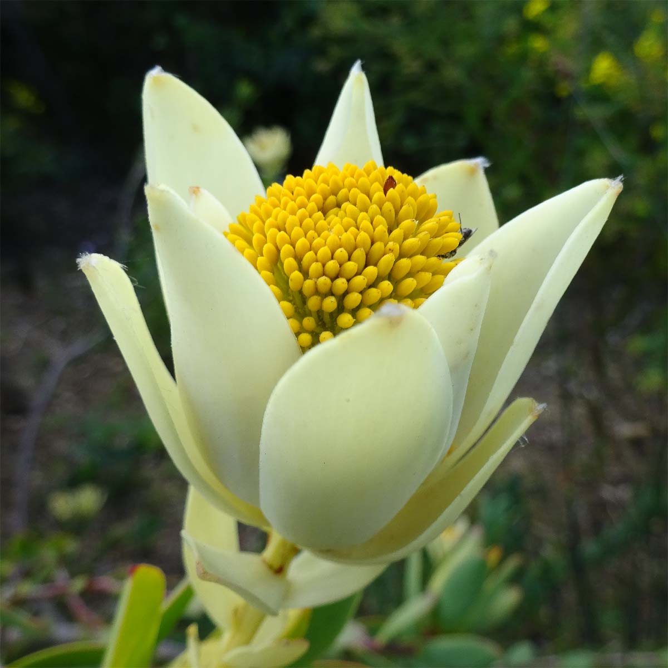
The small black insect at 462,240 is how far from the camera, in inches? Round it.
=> 3
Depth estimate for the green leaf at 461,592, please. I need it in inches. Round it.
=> 5
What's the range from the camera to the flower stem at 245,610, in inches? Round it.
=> 3
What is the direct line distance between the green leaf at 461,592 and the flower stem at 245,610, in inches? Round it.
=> 2
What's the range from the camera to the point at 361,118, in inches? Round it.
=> 3
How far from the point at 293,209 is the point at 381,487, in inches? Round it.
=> 1
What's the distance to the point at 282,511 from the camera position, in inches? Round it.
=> 3
